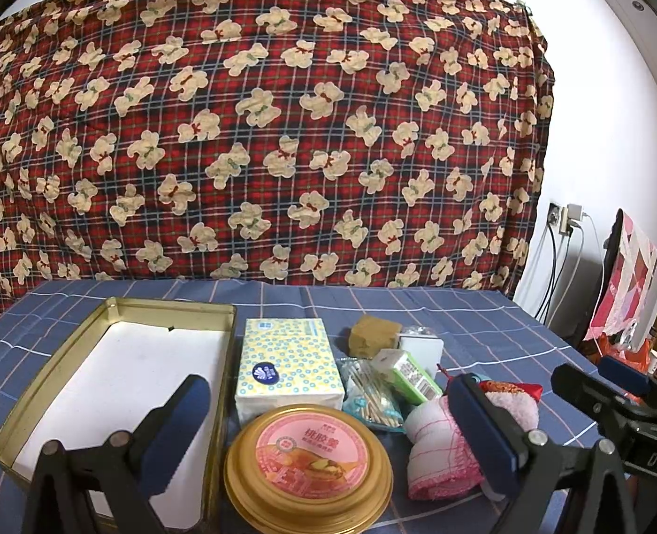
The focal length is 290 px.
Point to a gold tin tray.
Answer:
(45, 397)

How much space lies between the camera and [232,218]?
496 millimetres

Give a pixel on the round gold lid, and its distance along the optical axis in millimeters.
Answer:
(308, 472), 144 millimeters

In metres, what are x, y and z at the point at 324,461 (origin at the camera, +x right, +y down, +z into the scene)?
(-0.002, 0.125, 0.154)

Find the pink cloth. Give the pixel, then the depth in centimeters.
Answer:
(435, 453), 17.6 centimeters

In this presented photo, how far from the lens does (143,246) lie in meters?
0.47

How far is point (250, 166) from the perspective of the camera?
18.44 inches

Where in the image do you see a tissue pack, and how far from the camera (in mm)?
(285, 369), 240 mm

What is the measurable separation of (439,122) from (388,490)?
64.0 centimetres

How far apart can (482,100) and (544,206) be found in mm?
398

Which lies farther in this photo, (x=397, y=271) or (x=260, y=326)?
(x=397, y=271)

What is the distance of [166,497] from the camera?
0.433 ft

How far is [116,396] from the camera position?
211mm

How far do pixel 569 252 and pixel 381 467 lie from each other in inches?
39.39

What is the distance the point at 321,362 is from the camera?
25.5 cm

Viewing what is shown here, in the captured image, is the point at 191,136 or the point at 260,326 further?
the point at 191,136

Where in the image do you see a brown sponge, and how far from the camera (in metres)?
(374, 336), 0.349 metres

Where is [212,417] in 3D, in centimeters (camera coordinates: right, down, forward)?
(-10.6, 13.4, 21.8)

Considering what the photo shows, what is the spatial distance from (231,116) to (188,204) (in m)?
0.17

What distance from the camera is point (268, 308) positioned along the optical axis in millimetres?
464

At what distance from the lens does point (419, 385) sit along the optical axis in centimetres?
24.9

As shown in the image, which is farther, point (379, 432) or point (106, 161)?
point (106, 161)

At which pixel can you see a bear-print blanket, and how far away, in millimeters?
[261, 129], 446 millimeters
